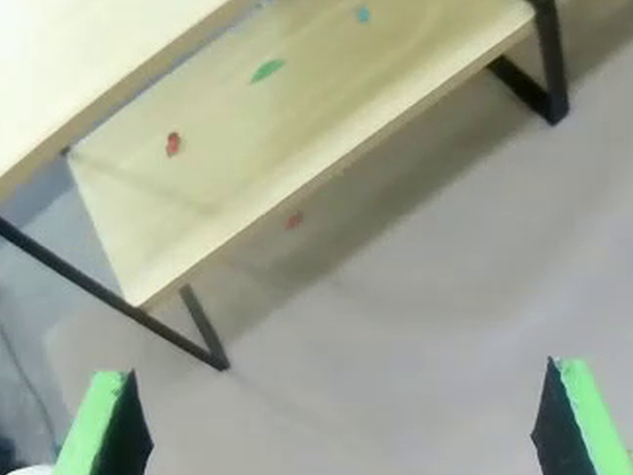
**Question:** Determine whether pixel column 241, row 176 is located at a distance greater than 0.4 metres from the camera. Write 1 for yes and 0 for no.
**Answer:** 1

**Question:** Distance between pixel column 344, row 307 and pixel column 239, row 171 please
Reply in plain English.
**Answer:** Around 0.177 metres, point to point.

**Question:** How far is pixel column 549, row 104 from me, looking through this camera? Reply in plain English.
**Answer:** Approximately 0.628 metres.

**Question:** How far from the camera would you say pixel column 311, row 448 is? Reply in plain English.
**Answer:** It's about 0.611 metres away.

